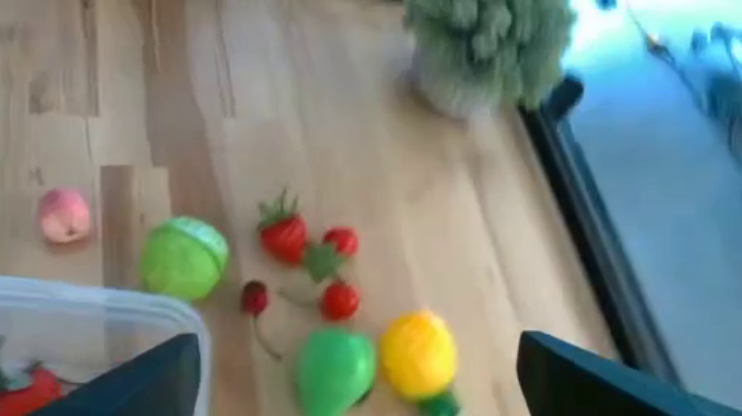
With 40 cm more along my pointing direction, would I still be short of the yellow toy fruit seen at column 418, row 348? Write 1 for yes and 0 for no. 0
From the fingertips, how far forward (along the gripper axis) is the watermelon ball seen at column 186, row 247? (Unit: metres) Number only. 0.182
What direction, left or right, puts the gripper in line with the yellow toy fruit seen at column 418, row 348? right
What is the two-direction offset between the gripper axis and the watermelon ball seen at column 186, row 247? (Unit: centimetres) left by 8.8 / down by 3.4
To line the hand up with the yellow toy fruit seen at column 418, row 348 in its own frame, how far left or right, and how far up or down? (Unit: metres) right by 0.055 / down by 0.103
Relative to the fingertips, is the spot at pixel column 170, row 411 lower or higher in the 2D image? lower
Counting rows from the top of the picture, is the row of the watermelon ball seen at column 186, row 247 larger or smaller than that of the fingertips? smaller
